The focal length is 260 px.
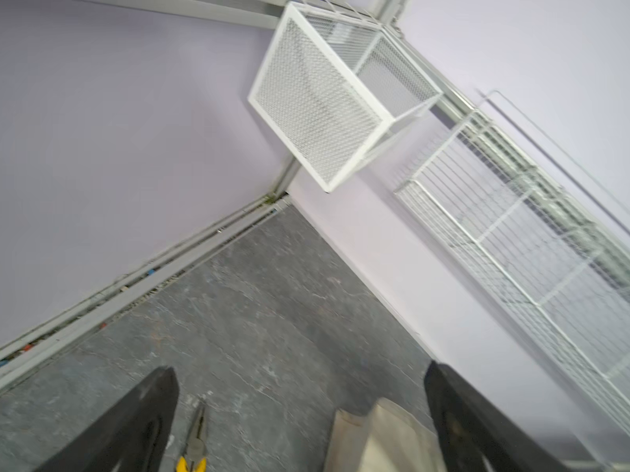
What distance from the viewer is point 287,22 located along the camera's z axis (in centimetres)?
24.6

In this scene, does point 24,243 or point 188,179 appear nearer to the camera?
point 24,243

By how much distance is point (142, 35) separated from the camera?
0.18m

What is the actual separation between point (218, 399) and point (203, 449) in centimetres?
5.8

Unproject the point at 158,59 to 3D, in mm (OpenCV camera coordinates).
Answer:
(-130, -135, 207)

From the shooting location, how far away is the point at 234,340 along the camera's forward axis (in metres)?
0.44

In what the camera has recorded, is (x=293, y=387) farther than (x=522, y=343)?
No

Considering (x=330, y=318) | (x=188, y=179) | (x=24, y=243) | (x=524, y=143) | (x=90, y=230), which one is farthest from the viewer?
(x=330, y=318)

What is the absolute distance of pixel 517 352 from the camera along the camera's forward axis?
602 mm

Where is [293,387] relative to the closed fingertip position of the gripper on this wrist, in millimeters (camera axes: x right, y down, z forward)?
(-31, 190, 357)

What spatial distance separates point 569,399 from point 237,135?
808 mm

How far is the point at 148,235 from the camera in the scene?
0.37 metres

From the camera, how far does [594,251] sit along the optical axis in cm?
43.6

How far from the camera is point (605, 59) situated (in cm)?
37.1

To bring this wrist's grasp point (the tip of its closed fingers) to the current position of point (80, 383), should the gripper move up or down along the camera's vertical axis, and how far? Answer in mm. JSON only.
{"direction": "down", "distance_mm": 122}

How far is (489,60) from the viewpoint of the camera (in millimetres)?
421

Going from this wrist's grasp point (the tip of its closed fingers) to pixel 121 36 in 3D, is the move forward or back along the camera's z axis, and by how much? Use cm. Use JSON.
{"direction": "forward", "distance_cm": 7.9}

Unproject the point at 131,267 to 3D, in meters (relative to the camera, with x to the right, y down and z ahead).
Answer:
(-0.289, 0.046, 0.396)

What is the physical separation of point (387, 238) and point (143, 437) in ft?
1.99

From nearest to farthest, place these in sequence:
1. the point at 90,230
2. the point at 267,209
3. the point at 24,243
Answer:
the point at 24,243 < the point at 90,230 < the point at 267,209

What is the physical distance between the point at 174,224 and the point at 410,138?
45.4 cm

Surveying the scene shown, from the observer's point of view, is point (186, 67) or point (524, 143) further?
point (524, 143)

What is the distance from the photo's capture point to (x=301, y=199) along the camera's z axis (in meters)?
0.71

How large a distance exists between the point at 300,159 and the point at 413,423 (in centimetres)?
34.6

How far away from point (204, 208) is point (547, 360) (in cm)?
73.5

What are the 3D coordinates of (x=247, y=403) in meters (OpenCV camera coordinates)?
(-0.105, 0.239, 0.401)

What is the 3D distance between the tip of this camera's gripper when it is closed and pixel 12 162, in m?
0.24
